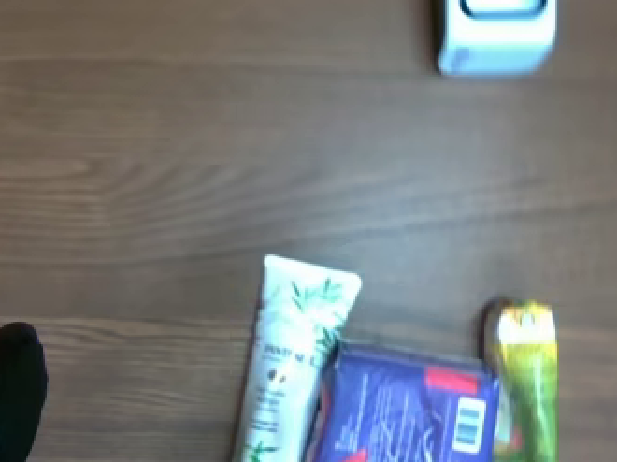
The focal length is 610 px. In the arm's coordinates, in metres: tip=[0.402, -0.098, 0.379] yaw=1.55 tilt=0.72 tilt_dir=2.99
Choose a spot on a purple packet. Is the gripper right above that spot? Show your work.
Purple packet: pixel (406, 421)
Where the gripper would land: (296, 311)
Gap right in the image ≈ 0.076 m
Gap up in the image ≈ -0.071 m
Image right, in the arm's axes = (cos(yaw), sin(yaw)) = (cos(1.55), sin(1.55)) = (0.021, 1.000)
Image up, in the arm's axes = (-sin(yaw), cos(yaw)) = (-1.000, 0.021)
Move = gap right × image right + gap up × image up = 0.076 × (0.021, 1.000) + (-0.071) × (-1.000, 0.021) = (0.073, 0.075) m
Target = tip + move = (0.402, -0.098) + (0.073, 0.075) = (0.475, -0.023) m
Distance to move = √(0.073² + 0.075²) = 0.105 m
Lined up (within 0.02 m)? 0.105 ≥ 0.02, so no
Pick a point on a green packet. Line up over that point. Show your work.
Green packet: pixel (518, 330)
Where the gripper would land: (296, 311)
Gap right in the image ≈ 0.157 m
Gap up in the image ≈ -0.012 m
Image right, in the arm's axes = (cos(yaw), sin(yaw)) = (cos(1.55), sin(1.55)) = (0.021, 1.000)
Image up, in the arm's axes = (-sin(yaw), cos(yaw)) = (-1.000, 0.021)
Move = gap right × image right + gap up × image up = 0.157 × (0.021, 1.000) + (-0.012) × (-1.000, 0.021) = (0.015, 0.157) m
Target = tip + move = (0.402, -0.098) + (0.015, 0.157) = (0.417, 0.059) m
Distance to move = √(0.015² + 0.157²) = 0.158 m
Lined up already (within 0.02 m)? 0.158 ≥ 0.02, so no
